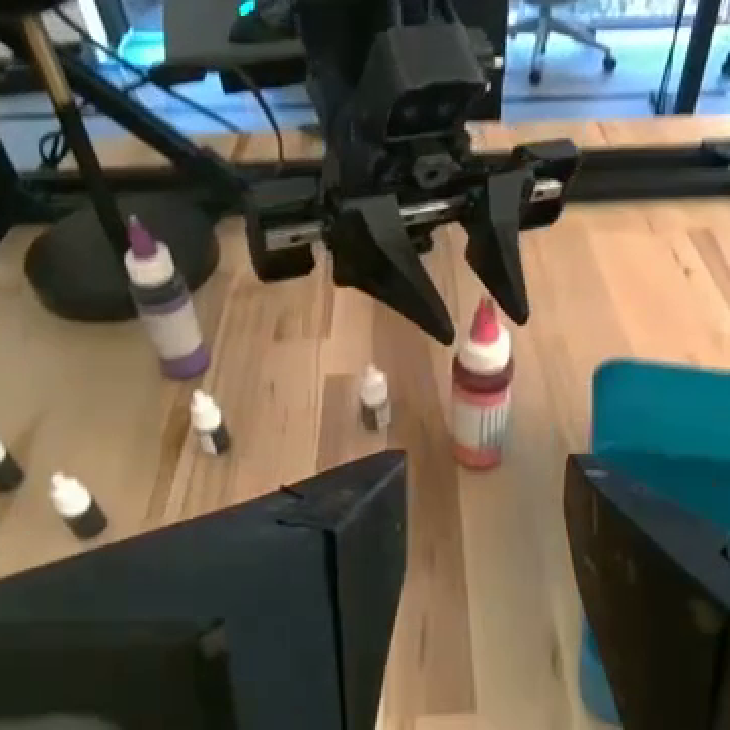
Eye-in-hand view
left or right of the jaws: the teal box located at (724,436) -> right
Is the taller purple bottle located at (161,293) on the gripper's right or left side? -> left
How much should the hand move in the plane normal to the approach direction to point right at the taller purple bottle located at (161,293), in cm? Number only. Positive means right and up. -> -18.5, -4.7
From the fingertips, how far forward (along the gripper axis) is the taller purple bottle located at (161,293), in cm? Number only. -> 31.6
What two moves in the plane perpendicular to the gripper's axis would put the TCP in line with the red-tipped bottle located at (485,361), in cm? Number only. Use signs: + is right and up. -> 1.7, -6.4
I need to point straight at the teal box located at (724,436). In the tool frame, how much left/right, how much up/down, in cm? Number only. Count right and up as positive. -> 16.2, -11.9
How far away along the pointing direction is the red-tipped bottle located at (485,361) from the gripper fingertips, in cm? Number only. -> 23.2
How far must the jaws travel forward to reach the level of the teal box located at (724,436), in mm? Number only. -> 255
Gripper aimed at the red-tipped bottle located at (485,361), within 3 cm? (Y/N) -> N
